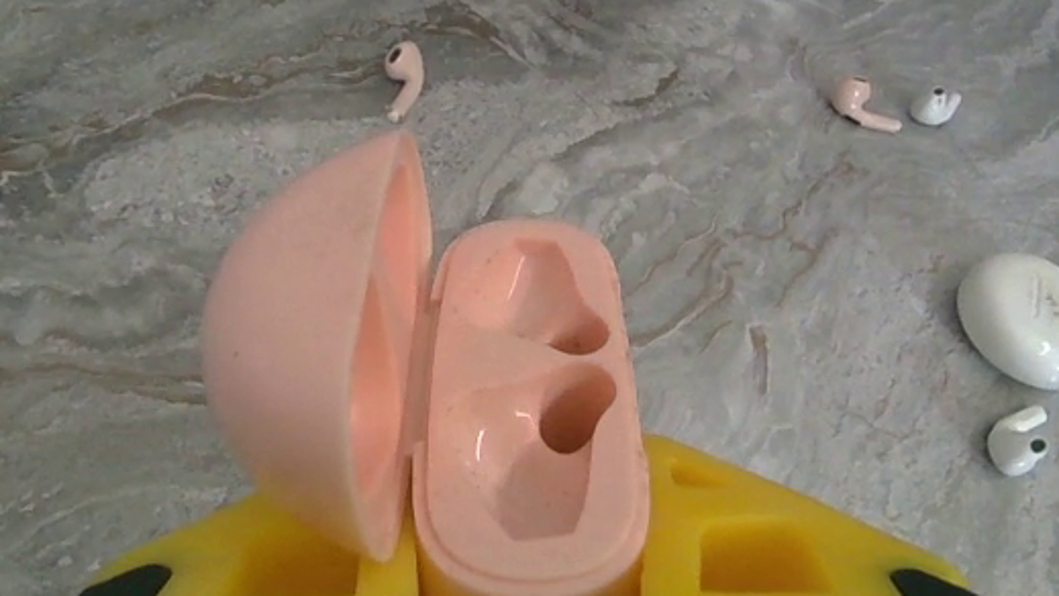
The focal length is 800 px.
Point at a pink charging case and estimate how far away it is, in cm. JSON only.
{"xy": [517, 411], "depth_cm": 6.9}
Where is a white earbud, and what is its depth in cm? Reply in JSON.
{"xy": [935, 105], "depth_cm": 33.8}
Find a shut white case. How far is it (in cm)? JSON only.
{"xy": [1033, 319], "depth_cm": 26.7}
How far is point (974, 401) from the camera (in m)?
0.265
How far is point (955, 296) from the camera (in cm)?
29.1
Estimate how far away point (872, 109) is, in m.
0.346
